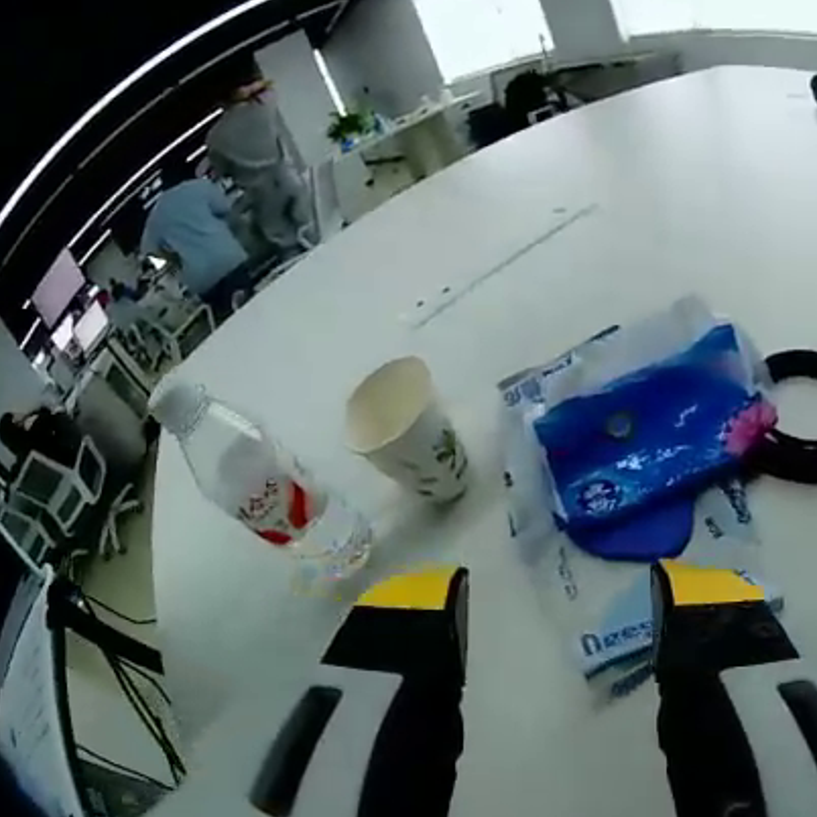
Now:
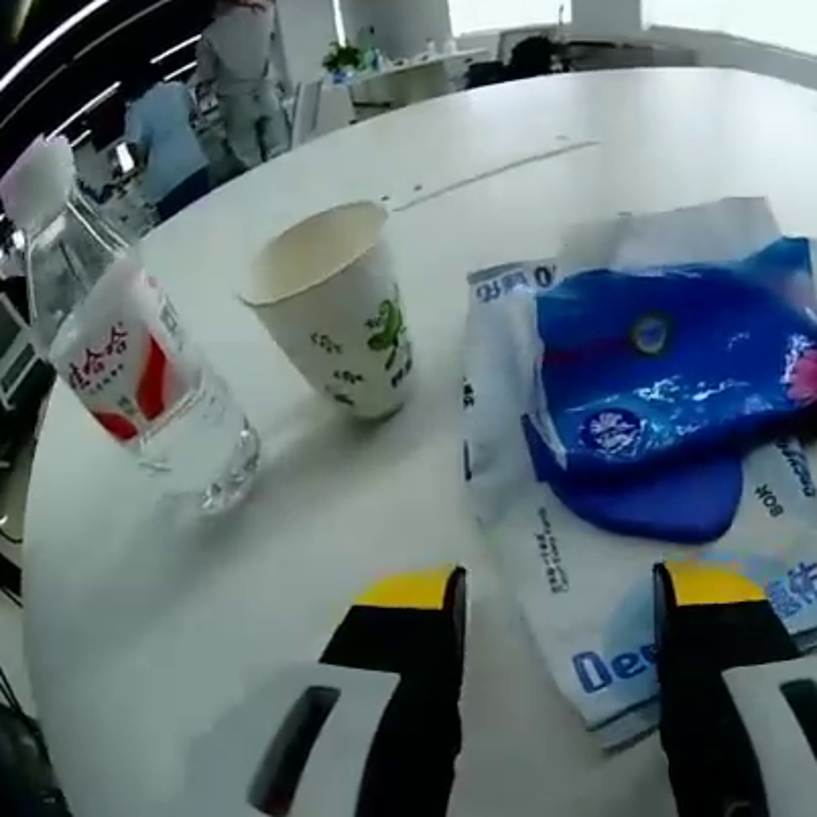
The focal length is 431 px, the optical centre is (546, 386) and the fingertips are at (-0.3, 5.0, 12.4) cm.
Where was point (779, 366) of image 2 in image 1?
[717, 429]
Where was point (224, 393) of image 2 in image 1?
[343, 502]
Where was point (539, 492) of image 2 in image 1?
[560, 538]
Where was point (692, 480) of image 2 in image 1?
[656, 520]
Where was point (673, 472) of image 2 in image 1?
[643, 516]
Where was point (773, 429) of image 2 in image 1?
[715, 477]
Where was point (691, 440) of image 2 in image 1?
[651, 496]
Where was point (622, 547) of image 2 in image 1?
[614, 567]
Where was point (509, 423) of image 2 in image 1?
[535, 496]
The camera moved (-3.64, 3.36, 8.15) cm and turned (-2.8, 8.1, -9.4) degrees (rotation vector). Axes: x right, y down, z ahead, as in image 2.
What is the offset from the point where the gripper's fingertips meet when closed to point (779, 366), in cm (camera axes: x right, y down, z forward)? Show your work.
Same point in image 1: (717, 429)
Lens distortion: too large to triangulate
Estimated depth ~ 15.6 cm
Right of the camera ~ 9.4 cm
Down from the camera ~ -0.8 cm
From the fingertips = (right, down, depth) - fingertips = (9.4, -0.8, 15.6) - (-0.3, 5.0, 12.4) = (9.7, -5.8, 3.2) cm
Between the fingers? no
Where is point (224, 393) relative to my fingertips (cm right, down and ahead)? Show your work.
Same point in image 1: (343, 502)
Lens distortion: too large to triangulate
Estimated depth ~ 14.7 cm
Right of the camera ~ -13.9 cm
Down from the camera ~ 0.3 cm
From the fingertips = (right, down, depth) - fingertips = (-13.9, 0.3, 14.7) - (-0.3, 5.0, 12.4) = (-13.6, -4.7, 2.3) cm
Between the fingers? no
